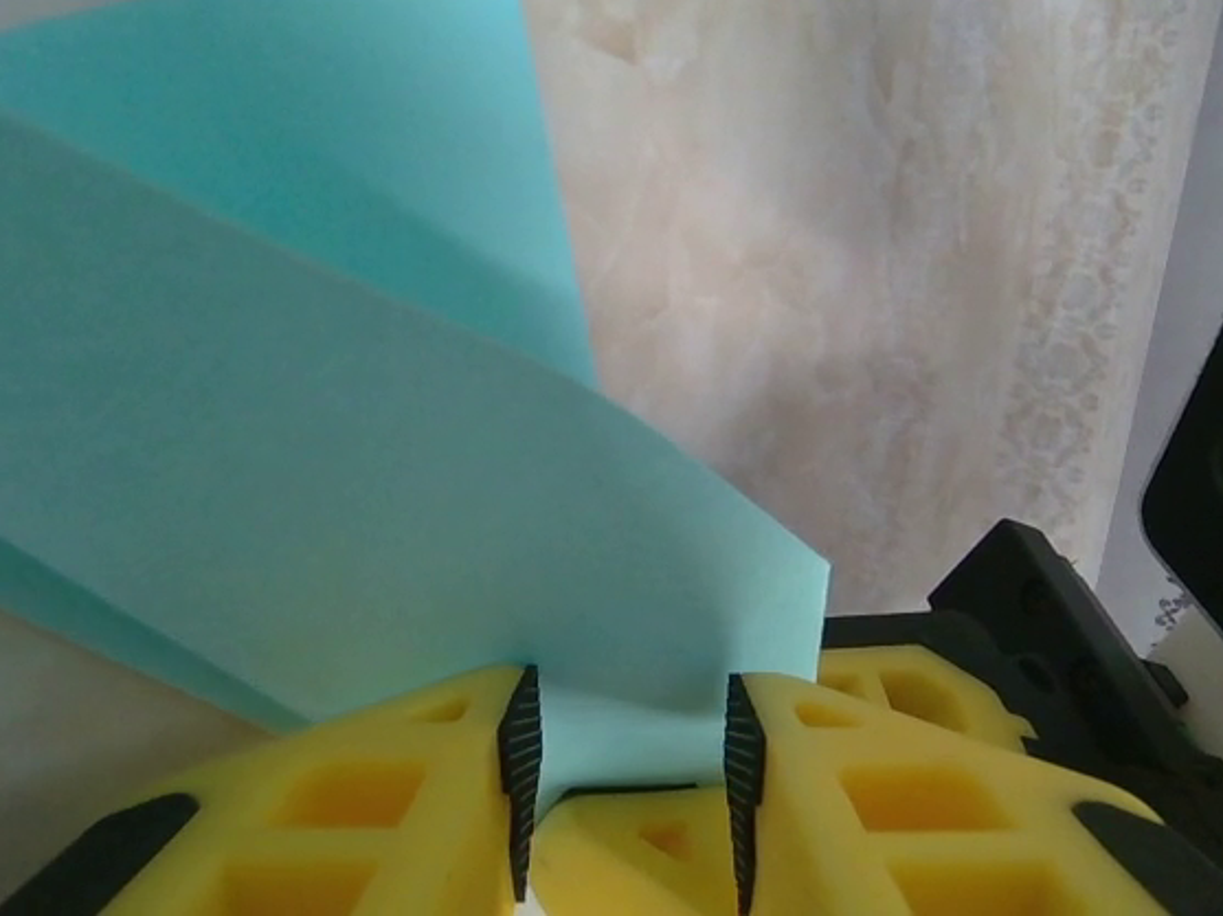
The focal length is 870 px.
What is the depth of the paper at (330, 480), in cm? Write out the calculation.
Real size ≈ 3.7 cm
Opposite edges: (239, 678), (411, 307)
Size in pixels = √((411 − 239)² + (678 − 307)²) = 409 px
Depth = focal length × real size / size in pixels = 870 × 3.7 / 409 = 7.9 cm
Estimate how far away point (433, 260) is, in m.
0.09
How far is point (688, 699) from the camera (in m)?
0.10
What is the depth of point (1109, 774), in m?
0.12
